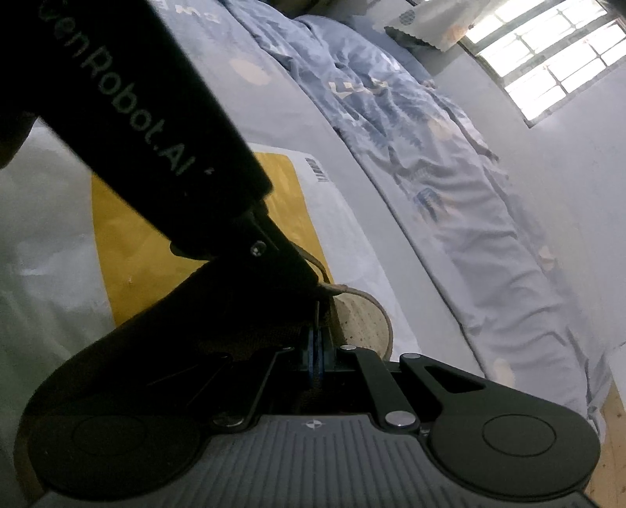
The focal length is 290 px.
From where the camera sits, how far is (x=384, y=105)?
31.52 inches

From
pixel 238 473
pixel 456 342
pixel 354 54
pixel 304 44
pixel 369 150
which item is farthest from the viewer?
pixel 354 54

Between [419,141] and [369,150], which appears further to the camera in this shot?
[419,141]

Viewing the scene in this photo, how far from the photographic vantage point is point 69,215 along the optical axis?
13.1 centimetres

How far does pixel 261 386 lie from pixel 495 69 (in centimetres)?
171.2

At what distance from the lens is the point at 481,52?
99.2 centimetres

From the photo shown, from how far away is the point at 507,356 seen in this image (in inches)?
25.70

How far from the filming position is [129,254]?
15.3 centimetres

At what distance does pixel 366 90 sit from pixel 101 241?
2.934ft

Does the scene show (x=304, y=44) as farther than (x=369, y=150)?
Yes

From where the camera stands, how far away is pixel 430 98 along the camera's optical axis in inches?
34.51

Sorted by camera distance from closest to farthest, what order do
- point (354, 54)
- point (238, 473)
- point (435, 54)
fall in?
1. point (238, 473)
2. point (354, 54)
3. point (435, 54)

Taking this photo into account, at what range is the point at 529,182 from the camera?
102.5 centimetres

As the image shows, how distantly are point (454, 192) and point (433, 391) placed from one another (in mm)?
847

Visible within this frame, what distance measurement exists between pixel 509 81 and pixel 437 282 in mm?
1300

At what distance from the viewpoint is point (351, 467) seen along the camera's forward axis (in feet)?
0.139

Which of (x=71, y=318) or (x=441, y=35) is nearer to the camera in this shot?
(x=71, y=318)

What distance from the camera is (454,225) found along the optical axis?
74.4cm

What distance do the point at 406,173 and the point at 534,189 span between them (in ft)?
2.691

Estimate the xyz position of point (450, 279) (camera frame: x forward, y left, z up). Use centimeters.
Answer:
(61.2, -31.1, -3.3)

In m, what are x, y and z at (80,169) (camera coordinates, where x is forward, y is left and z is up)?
(0.145, 0.160, 0.065)

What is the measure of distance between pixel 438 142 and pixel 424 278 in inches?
20.69

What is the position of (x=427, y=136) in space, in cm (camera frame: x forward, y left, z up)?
(79.3, -35.1, 39.8)
